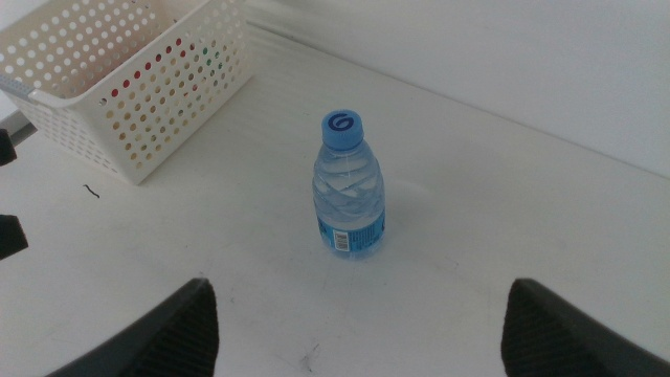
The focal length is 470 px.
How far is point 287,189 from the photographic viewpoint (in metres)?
0.534

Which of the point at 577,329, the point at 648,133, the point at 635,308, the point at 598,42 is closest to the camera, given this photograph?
the point at 577,329

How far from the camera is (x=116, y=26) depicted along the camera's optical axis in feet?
2.097

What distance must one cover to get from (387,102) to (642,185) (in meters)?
0.301

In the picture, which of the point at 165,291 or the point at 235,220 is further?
the point at 235,220

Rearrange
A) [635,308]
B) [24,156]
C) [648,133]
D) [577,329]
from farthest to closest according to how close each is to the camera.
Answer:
[24,156] > [648,133] > [635,308] > [577,329]

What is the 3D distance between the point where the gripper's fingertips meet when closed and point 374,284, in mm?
340

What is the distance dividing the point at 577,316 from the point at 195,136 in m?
0.557

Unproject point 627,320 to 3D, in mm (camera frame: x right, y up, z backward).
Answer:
(263, -114, -415)

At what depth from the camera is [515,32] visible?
19.63 inches

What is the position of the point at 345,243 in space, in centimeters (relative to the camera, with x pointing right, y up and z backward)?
(1.7, -4.9, -43.7)

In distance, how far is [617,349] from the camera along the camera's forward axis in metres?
0.082

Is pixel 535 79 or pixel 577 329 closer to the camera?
pixel 577 329

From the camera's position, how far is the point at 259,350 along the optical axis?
41.8 centimetres

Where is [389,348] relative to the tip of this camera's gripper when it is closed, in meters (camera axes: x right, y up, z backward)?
(0.047, -0.105, -0.294)

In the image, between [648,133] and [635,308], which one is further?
[648,133]

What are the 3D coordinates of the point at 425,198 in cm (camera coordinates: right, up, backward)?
(10.6, -0.8, -51.4)

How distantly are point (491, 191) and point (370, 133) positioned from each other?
6.30 inches

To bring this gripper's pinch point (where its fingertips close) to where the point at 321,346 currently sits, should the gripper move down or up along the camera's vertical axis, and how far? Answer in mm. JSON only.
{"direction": "down", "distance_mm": 104}

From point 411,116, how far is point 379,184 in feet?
0.710

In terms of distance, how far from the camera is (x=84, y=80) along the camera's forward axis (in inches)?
24.88

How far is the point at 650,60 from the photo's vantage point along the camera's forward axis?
437 millimetres

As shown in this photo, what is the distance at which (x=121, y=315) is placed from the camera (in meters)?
0.448

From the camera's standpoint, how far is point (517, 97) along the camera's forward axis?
1.812 ft

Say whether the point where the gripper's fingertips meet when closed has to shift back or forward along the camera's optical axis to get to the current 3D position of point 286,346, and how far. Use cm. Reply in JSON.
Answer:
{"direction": "forward", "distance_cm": 30.0}

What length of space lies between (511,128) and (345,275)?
28.2 centimetres

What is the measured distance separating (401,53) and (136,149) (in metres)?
0.344
